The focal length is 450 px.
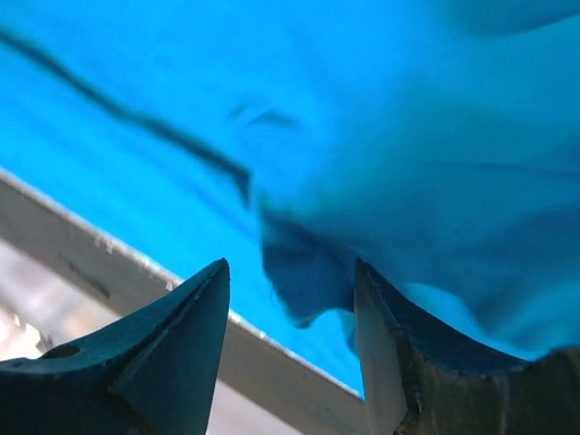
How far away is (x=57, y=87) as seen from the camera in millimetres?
195

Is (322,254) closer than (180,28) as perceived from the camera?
No

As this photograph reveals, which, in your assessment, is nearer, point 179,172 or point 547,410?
point 547,410

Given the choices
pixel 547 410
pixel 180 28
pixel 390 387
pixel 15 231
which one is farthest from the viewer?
pixel 15 231

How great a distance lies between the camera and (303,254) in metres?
0.18

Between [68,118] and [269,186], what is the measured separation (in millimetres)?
112

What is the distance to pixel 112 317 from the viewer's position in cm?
42.5

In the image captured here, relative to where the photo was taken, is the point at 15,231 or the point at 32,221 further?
the point at 15,231

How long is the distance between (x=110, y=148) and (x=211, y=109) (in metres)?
0.08

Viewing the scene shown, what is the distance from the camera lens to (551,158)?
9.9 centimetres

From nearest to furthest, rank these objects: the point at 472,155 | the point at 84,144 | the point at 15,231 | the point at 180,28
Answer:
1. the point at 472,155
2. the point at 180,28
3. the point at 84,144
4. the point at 15,231

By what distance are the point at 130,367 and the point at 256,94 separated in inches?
3.55

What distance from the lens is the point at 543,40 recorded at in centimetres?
8.5

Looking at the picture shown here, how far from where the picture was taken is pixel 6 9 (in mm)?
176

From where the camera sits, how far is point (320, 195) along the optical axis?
149mm

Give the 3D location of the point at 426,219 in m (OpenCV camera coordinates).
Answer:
(0.041, 0.000, 0.132)

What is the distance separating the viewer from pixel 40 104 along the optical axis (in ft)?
0.70

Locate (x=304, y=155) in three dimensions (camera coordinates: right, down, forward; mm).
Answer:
(5, -20, 141)

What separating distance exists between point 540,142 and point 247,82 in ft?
0.27

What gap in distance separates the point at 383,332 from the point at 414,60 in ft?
0.20

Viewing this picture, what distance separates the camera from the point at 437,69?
10.0cm

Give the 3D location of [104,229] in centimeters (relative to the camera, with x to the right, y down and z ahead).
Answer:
(-11.5, 0.7, 28.0)

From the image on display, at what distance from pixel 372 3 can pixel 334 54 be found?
0.02m
